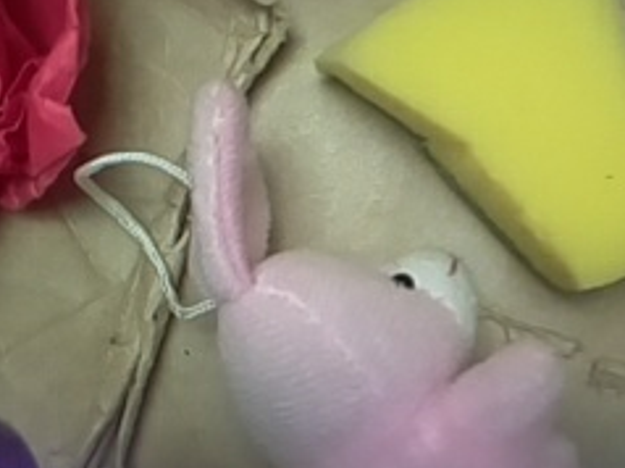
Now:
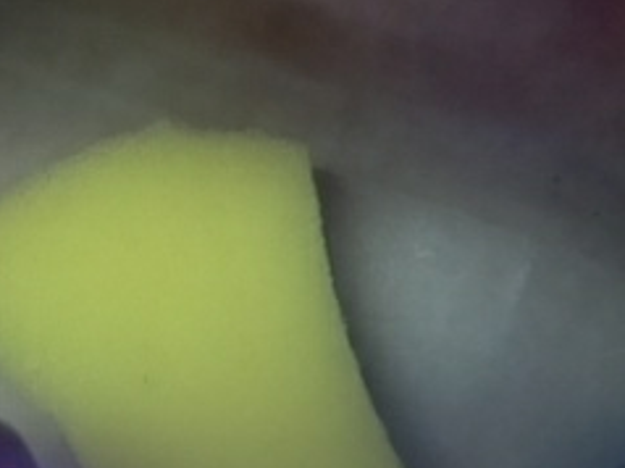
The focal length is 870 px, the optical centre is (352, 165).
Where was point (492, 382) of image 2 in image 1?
out of view
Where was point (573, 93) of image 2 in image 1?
out of view
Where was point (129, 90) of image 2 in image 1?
out of view
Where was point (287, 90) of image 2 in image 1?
out of view
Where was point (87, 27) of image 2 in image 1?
out of view
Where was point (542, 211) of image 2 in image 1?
out of view
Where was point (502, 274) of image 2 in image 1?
out of view
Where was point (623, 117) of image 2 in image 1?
out of view
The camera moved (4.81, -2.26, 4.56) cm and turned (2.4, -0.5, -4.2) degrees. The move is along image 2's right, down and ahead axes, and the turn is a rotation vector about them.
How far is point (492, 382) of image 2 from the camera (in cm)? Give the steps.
In image 1: out of view, so can't triangulate
Estimated depth ≈ 11.5 cm
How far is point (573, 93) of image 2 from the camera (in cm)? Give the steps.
In image 1: out of view, so can't triangulate
Estimated depth ≈ 11.4 cm
